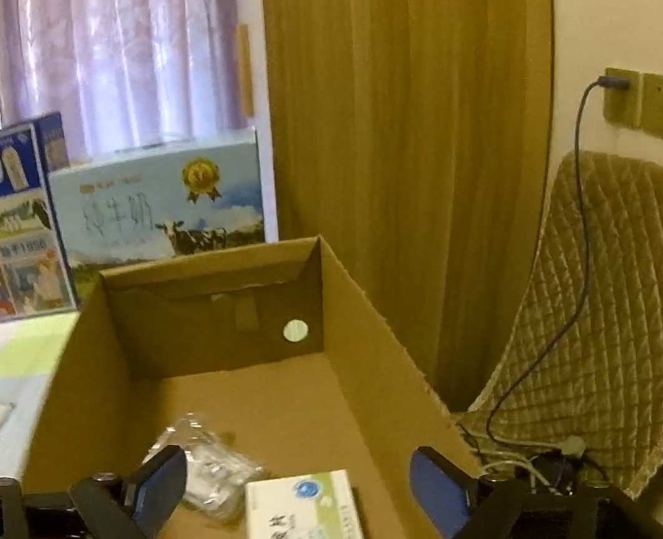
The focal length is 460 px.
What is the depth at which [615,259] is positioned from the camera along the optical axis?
578 mm

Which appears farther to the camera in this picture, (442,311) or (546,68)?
(442,311)

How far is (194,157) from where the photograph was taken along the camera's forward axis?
542 millimetres

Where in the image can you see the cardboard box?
(362, 347)

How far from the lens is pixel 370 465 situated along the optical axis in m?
0.35

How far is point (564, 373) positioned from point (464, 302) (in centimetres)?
26.6

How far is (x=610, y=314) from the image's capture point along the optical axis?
1.915 feet

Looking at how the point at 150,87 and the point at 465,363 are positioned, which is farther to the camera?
the point at 150,87

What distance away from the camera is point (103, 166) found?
52.3 centimetres

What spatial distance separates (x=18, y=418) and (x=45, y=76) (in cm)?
130.9

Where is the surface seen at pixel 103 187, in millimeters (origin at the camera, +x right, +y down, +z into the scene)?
(-281, -111, 533)

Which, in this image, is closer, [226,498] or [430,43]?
[226,498]

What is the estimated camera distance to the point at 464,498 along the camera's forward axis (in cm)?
9.0

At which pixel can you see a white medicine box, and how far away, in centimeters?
[309, 524], 26.6 centimeters

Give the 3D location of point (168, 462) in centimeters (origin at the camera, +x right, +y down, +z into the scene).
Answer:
(-4.3, 5.0, 11.1)

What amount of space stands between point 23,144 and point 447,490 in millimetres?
607

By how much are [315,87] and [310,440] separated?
20.28 inches

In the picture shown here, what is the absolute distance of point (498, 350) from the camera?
96.3 cm

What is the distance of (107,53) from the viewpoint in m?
1.26
